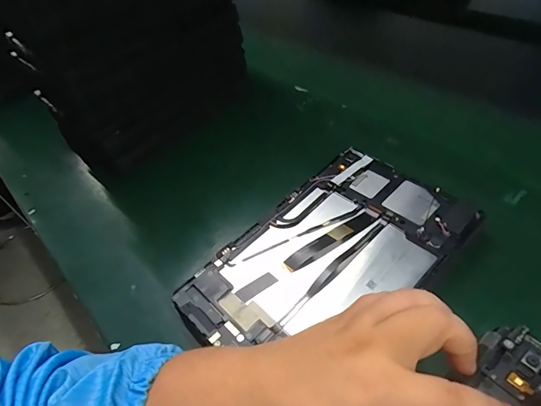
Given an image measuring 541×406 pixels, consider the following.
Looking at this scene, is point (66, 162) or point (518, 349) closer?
point (518, 349)

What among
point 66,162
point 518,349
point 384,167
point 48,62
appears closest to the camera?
point 518,349

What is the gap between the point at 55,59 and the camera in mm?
419

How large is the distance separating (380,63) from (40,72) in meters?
0.93

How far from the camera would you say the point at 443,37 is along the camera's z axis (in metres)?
1.07

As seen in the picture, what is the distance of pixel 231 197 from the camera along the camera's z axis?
40.80 inches

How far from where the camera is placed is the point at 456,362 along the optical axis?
0.647ft

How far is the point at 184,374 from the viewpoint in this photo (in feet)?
0.75

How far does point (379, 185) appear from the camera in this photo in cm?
36.5

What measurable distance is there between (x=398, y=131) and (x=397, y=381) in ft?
3.79

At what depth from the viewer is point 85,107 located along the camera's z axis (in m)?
0.44

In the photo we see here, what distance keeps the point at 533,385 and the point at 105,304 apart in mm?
330

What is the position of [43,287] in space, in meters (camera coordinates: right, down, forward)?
(-0.799, 0.296, 1.319)

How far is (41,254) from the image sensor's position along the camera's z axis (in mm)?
1390

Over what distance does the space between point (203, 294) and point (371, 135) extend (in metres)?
1.07

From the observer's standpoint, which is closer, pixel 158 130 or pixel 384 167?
pixel 384 167

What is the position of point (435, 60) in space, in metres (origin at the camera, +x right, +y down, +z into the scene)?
(0.492, -0.426, 1.119)

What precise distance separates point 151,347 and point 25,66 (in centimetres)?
37.0

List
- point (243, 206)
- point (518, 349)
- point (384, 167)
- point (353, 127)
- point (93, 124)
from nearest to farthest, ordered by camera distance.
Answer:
point (518, 349) → point (384, 167) → point (93, 124) → point (243, 206) → point (353, 127)

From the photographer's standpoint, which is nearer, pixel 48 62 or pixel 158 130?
pixel 48 62

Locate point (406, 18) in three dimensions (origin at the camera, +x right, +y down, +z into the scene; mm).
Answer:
(367, -497, 1013)

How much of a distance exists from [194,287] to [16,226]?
1516 mm

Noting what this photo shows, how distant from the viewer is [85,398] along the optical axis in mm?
222
